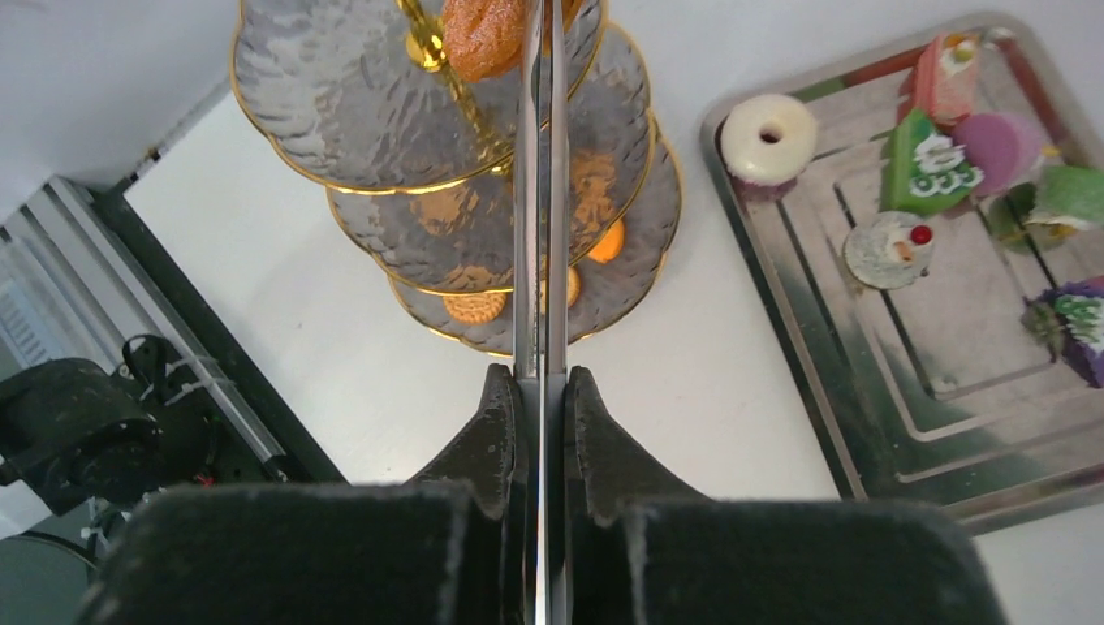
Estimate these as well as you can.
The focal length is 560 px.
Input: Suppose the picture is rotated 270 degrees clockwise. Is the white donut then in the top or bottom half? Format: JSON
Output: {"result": "top"}
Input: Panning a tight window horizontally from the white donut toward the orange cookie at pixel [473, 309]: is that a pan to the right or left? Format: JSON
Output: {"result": "left"}
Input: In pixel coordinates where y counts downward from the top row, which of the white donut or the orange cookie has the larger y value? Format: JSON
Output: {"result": "the orange cookie"}
